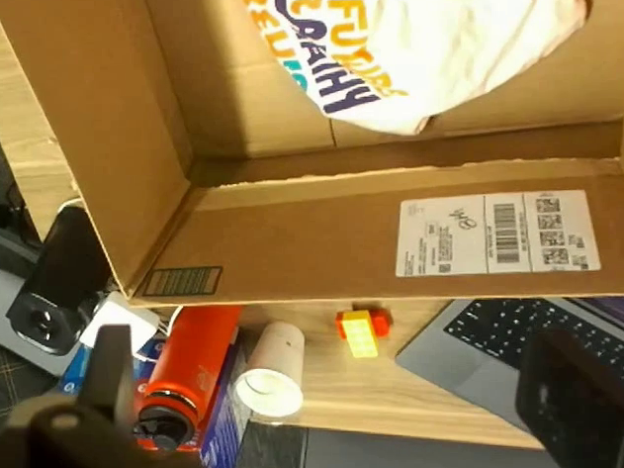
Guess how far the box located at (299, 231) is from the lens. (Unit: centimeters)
Estimated at 69.7 cm.
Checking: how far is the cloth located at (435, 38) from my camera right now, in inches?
Its depth is about 26.9 in.
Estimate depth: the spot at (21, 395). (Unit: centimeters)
Close to 148.2 cm.
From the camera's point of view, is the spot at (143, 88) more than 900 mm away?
no
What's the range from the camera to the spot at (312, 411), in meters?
Close to 1.126 m.
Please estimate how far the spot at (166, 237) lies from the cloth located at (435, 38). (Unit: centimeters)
That's roughly 31.7 cm.
